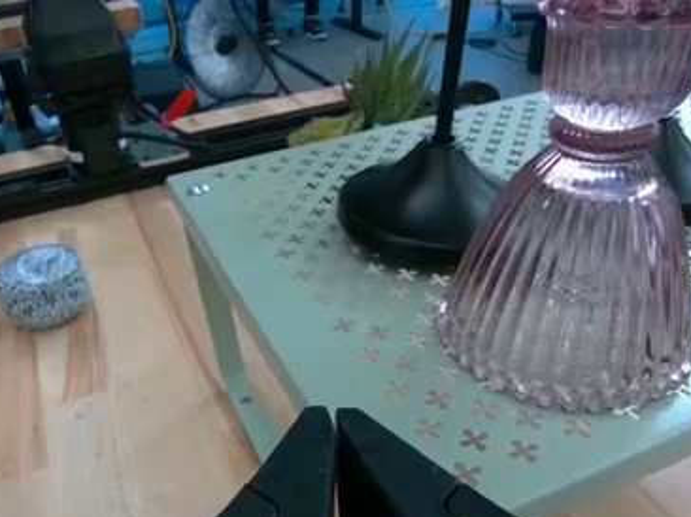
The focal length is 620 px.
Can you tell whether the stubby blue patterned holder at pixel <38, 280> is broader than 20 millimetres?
Yes.
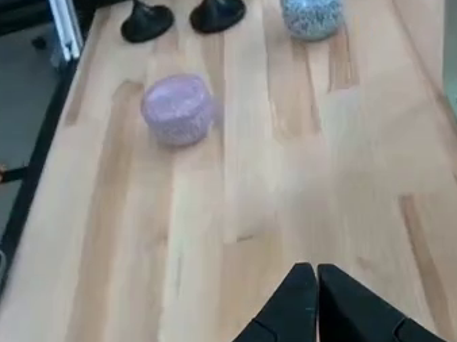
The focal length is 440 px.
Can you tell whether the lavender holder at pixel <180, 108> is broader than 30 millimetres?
Yes.
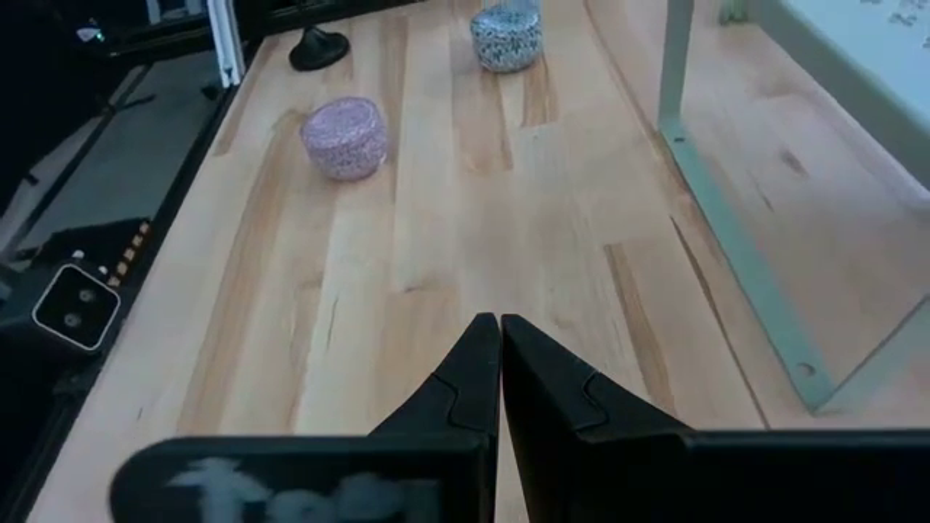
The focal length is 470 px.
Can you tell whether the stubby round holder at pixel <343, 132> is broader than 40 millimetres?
Yes.
